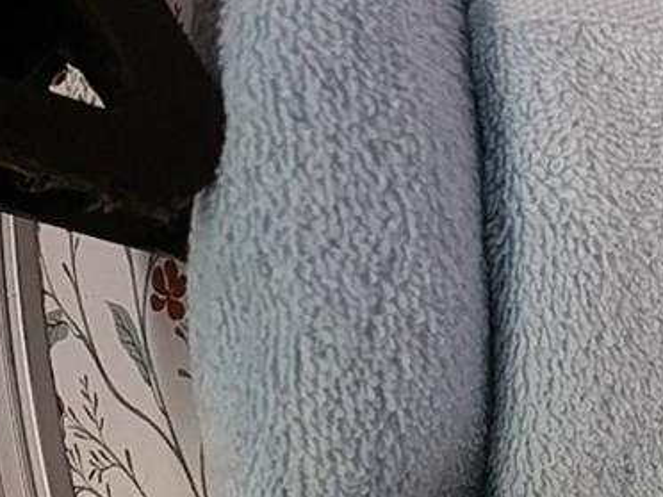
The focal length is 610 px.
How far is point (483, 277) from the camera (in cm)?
10.3
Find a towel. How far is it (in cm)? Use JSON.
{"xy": [339, 309], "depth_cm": 8.3}
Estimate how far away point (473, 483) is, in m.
0.097
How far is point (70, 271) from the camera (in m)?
0.190
